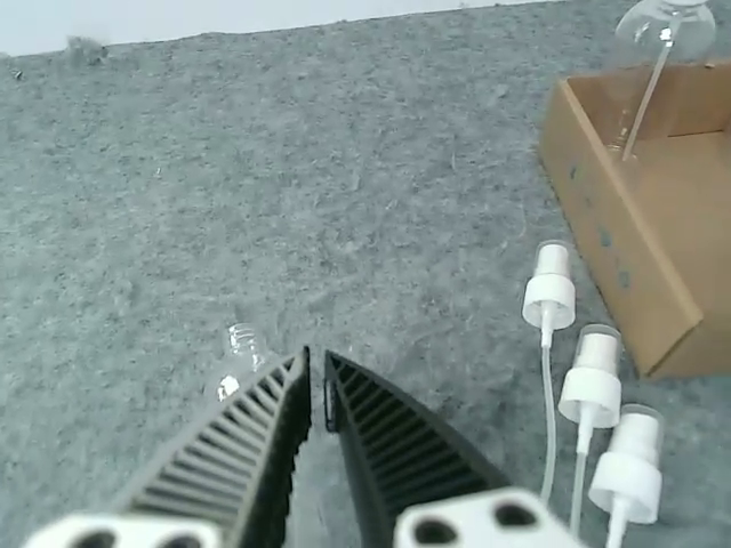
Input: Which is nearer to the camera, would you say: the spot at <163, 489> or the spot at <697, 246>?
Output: the spot at <163, 489>
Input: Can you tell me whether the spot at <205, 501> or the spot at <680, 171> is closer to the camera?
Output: the spot at <205, 501>
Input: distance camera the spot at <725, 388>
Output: roughly 0.238m
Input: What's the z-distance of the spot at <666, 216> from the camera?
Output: roughly 0.311m
